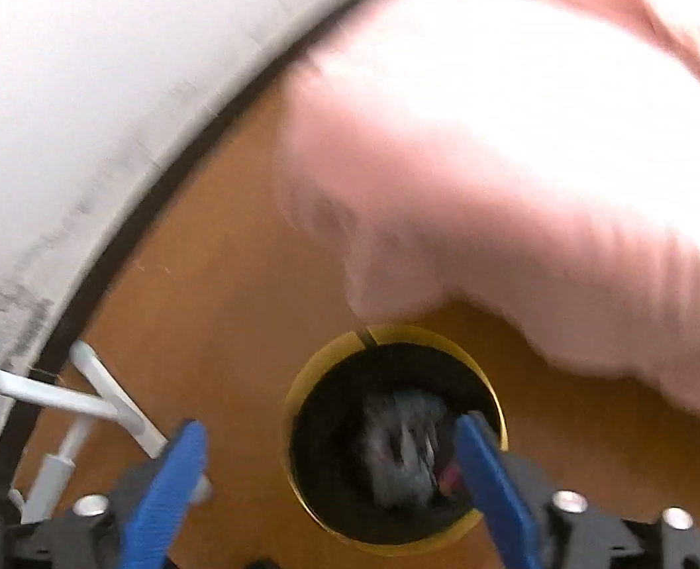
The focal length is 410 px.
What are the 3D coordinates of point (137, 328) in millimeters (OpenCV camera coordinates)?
(-469, 91, 805)

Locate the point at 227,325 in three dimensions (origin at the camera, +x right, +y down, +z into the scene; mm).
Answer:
(-236, 77, 755)

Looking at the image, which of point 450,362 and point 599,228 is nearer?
point 599,228

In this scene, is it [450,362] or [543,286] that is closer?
[543,286]

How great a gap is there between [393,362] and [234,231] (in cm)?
50.7

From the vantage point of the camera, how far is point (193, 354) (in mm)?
746

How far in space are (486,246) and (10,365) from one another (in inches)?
40.02

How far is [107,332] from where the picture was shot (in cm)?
82.4

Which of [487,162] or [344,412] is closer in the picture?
[487,162]

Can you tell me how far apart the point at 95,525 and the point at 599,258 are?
300mm

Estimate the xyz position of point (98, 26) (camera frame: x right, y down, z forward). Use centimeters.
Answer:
(-48.9, -53.2, 57.2)

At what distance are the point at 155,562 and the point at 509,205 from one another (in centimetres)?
28.1

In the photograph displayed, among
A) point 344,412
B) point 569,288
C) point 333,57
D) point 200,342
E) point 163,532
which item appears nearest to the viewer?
point 163,532

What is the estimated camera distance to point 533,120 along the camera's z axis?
1.005ft

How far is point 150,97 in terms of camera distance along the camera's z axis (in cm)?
76.4

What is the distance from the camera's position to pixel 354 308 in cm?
47.8

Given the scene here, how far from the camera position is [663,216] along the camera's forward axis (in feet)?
0.762

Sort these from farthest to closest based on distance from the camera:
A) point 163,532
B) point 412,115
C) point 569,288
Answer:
point 412,115 → point 569,288 → point 163,532

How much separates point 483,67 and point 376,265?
0.229 meters

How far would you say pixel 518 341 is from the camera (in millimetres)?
627

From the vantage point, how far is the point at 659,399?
52.3cm

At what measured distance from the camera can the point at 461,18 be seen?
389mm

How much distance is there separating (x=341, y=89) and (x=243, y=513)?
65.3 cm
